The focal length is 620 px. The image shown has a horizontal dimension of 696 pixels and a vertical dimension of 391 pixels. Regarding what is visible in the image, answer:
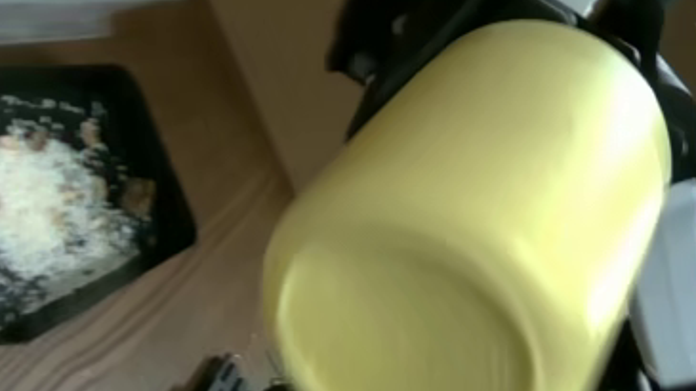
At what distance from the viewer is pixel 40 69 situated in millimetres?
550

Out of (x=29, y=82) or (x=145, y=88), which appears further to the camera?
(x=145, y=88)

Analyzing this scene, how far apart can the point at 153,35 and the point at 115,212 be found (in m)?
0.242

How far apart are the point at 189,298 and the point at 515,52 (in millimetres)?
568

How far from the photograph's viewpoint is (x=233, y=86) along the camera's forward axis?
880 millimetres

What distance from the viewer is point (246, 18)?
88.1cm

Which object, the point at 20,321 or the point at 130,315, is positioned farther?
the point at 130,315

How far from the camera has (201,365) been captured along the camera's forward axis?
0.635 meters

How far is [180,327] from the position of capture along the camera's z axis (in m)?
0.627

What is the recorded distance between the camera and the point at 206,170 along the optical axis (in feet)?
2.483

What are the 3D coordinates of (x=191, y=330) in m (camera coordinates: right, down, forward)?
(-0.153, 0.136, 0.640)

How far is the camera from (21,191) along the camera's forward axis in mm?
508

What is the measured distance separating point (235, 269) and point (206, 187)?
100 mm

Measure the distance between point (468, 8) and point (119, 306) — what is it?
0.474 m

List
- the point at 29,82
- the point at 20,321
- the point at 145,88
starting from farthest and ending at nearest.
1. the point at 145,88
2. the point at 29,82
3. the point at 20,321

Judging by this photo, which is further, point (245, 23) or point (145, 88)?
point (245, 23)

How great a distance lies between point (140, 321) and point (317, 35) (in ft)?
1.496

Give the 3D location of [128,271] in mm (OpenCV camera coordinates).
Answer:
(-192, 69, 585)

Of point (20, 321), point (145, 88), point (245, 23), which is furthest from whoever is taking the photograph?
point (245, 23)

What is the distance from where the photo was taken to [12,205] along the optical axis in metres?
0.495

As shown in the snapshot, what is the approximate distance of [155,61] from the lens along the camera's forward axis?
2.379ft

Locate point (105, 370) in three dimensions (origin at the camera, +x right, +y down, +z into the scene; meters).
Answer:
(-0.192, 0.142, 0.525)

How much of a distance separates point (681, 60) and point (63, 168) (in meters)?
0.733
